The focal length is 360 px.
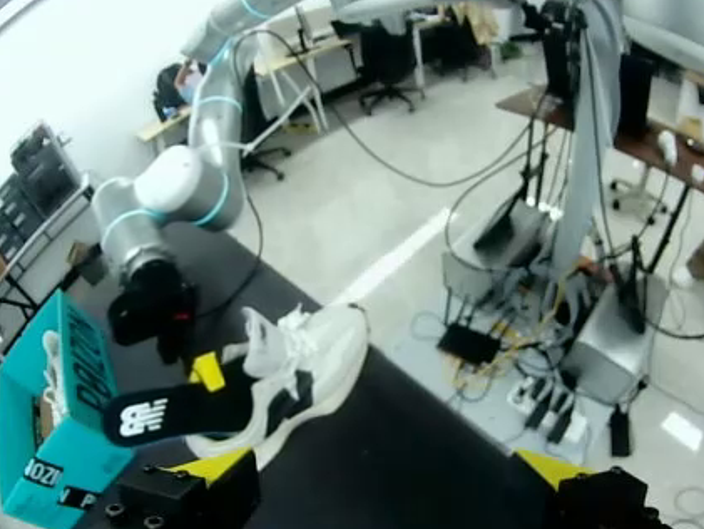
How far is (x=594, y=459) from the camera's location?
811 millimetres

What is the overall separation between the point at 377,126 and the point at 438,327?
2.219m

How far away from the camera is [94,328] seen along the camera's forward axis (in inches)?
25.80

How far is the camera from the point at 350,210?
2.094 m

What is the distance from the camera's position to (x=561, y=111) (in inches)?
38.46

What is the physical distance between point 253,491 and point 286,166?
2.812 m

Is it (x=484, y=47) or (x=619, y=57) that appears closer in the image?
(x=619, y=57)

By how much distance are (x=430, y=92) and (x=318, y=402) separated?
3.641 m

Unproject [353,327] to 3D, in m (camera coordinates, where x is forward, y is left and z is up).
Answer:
(0.459, -0.002, -0.082)

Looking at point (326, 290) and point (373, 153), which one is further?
point (373, 153)

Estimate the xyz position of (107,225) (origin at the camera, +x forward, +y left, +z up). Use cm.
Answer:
(42.1, 35.2, 7.1)

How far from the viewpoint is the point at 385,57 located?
2.648 m

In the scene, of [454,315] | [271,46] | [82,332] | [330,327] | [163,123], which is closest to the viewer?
[330,327]

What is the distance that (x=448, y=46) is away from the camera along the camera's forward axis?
11.794 feet

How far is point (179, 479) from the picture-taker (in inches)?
2.58

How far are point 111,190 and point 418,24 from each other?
3886 millimetres

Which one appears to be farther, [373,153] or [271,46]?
[271,46]

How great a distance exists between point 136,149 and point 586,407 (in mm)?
3483

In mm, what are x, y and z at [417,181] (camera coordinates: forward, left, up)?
(2165, -399, 529)

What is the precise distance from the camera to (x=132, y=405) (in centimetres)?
30.0

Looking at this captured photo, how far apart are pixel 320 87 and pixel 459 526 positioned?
3.937 m

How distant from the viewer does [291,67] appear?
3.090m

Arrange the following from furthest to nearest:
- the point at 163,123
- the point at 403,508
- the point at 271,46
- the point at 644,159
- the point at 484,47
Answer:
the point at 484,47 → the point at 271,46 → the point at 163,123 → the point at 644,159 → the point at 403,508
